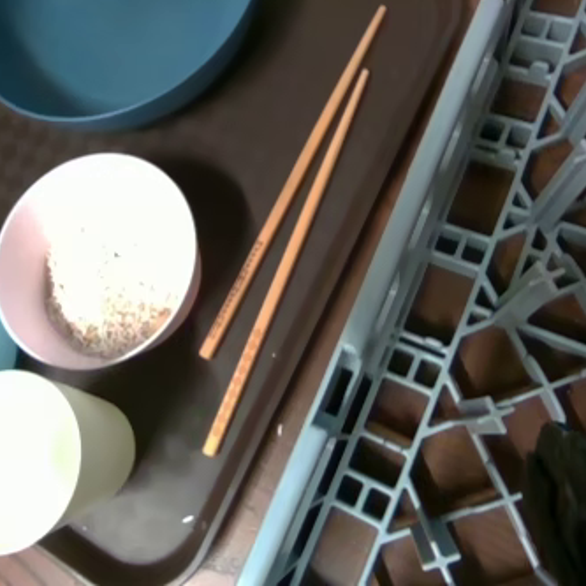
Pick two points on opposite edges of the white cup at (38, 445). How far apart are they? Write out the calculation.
Real size ≈ 6.8 cm
Endpoints: (26, 372), (53, 529)
Size in the image = √((53 − 26)² + (529 − 372)²) = 159 px
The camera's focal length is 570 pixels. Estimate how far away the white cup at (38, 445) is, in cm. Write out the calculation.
Depth = focal length × real size ÷ size in the image = 570 × 6.8 ÷ 159 = 24.4 cm
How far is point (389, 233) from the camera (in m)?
0.218
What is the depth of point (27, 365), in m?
0.346
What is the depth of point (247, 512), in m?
0.295
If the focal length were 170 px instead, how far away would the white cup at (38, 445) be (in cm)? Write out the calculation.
Depth = focal length × real size ÷ size in the image = 170 × 6.8 ÷ 159 = 7.3 cm
